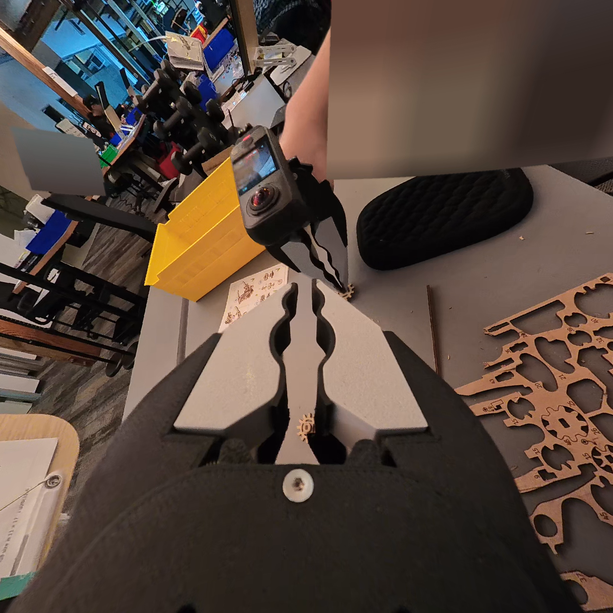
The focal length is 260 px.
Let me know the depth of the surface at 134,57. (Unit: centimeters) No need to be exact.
459 cm
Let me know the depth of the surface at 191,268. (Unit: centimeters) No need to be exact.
48 cm
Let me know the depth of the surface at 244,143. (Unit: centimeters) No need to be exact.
22 cm
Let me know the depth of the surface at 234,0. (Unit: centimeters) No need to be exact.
78 cm
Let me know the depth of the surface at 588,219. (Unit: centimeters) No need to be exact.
23 cm
